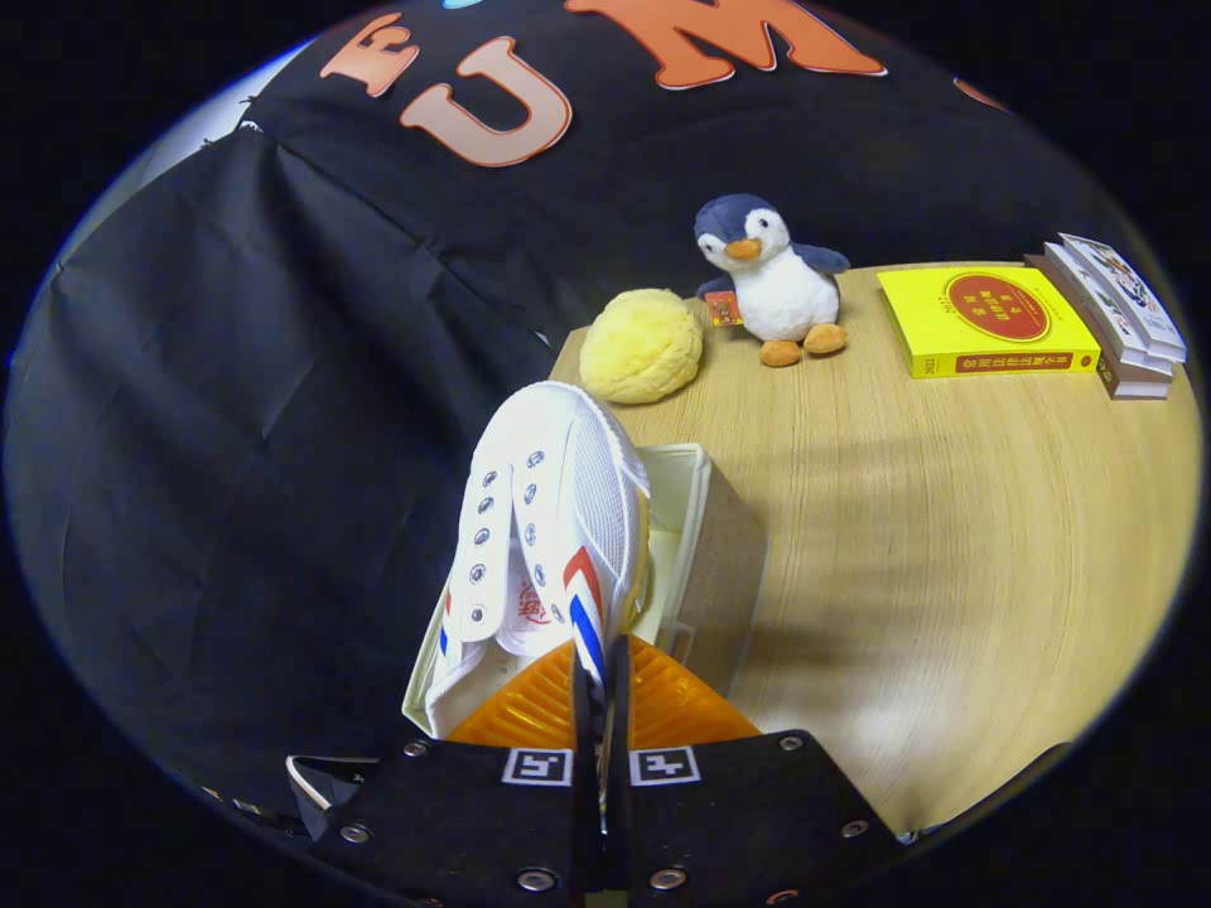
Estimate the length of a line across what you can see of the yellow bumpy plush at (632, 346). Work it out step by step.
True span ~ 14.4 cm
Edge pixels: (583, 346), (702, 346)
Span in the image = 702 - 583 = 119 px
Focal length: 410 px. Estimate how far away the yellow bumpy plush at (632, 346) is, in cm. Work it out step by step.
Depth = focal length * true span / span in the image = 410 * 14.4 / 119 = 49.6 cm
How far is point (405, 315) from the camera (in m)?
0.821
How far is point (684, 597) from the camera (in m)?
0.202
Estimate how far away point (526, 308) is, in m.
0.939
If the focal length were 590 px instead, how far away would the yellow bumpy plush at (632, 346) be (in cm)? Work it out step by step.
Depth = focal length * true span / span in the image = 590 * 14.4 / 119 = 71.4 cm
